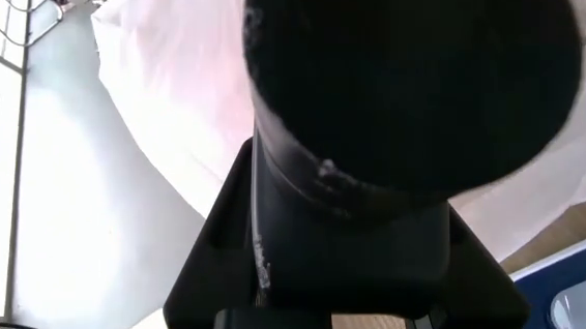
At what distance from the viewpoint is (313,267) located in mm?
69

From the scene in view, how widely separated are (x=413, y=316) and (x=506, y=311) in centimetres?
1.9

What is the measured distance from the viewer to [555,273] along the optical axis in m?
0.144

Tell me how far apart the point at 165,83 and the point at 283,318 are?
0.538ft

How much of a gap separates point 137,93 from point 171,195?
1.217 m

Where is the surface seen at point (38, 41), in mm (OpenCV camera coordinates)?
(-1767, -854, 2317)

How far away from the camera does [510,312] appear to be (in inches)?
2.81

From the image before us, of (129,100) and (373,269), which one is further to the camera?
(129,100)

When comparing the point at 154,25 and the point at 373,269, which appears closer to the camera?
the point at 373,269

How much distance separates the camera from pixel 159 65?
18.8cm

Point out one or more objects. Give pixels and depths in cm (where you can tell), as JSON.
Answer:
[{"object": "bag", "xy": [156, 142], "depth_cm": 17.5}, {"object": "cap", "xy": [414, 100]}]

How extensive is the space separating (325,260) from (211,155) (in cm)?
14.0

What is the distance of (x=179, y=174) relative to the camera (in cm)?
17.2

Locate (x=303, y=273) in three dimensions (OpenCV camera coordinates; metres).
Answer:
(0.002, 0.022, 0.069)

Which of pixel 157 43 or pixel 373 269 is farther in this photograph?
pixel 157 43

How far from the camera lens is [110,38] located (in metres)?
0.174

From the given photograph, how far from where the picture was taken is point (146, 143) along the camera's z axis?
0.575ft

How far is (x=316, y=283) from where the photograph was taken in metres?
0.070
